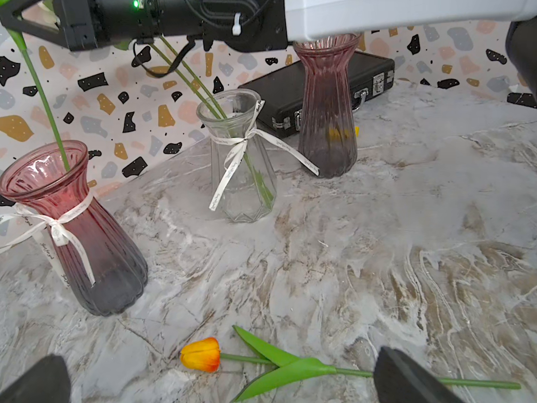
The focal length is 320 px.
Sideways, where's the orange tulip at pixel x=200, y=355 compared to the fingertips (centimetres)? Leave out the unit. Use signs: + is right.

-2.3

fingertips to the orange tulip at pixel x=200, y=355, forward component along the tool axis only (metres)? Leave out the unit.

0.172

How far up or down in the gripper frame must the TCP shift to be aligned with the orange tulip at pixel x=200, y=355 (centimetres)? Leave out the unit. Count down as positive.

22.1

